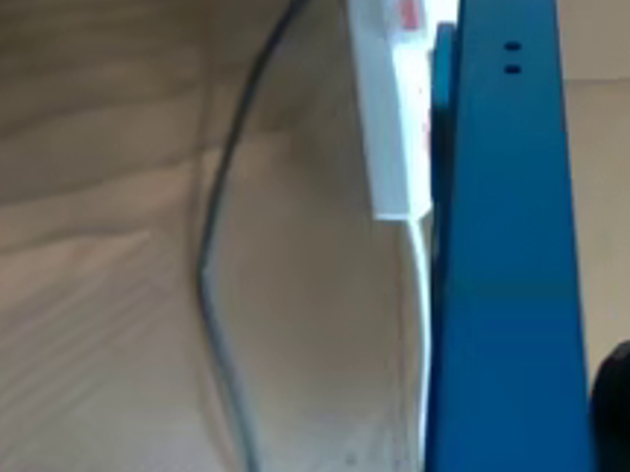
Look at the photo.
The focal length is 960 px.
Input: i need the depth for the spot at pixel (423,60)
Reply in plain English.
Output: 21.8 inches, roughly.
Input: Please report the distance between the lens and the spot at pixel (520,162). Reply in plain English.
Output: The depth is 3.8 inches.
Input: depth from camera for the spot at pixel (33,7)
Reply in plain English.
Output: 12.3 inches, roughly.
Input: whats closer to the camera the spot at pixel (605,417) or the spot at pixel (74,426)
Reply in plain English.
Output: Pretty sure it's the spot at pixel (605,417).
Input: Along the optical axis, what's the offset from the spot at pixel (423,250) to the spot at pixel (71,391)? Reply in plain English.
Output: Something like -10.3 inches.
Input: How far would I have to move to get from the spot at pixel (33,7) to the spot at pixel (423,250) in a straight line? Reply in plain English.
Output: Looks like 13.0 inches.
